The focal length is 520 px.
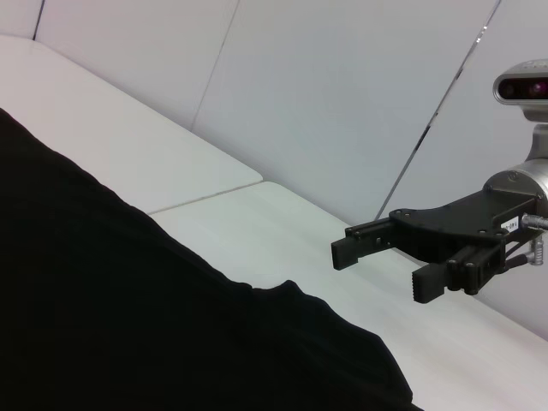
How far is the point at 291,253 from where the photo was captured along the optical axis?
66.1cm

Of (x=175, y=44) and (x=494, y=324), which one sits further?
(x=175, y=44)

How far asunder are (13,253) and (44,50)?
26.61 inches

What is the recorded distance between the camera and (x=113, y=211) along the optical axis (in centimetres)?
56.0

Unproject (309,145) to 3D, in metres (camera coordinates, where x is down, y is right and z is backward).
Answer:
(-0.104, 0.068, -0.854)

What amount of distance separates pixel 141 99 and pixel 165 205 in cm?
39.0

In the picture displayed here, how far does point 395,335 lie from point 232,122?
0.47m

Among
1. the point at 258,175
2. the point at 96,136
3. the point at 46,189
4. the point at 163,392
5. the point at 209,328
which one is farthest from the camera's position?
the point at 258,175

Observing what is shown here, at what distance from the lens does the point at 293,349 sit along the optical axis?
466mm

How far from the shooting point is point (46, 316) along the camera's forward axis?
0.39 metres

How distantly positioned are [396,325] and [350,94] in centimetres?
37.5

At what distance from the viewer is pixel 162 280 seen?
0.48 metres

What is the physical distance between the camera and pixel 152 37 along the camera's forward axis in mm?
917

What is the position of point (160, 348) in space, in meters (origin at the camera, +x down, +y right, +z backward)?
(0.107, -0.082, -0.402)

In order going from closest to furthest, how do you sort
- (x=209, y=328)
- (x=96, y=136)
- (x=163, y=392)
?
(x=163, y=392), (x=209, y=328), (x=96, y=136)

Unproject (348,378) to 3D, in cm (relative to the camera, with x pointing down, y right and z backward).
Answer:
(14.9, 7.0, -45.9)

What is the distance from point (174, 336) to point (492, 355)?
1.375 ft

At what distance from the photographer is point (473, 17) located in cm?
72.6

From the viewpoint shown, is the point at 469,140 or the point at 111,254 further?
the point at 469,140

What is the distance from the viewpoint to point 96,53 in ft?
3.17

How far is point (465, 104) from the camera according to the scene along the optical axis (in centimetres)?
75.1

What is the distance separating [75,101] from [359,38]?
1.455 feet

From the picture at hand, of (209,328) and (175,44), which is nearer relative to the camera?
(209,328)
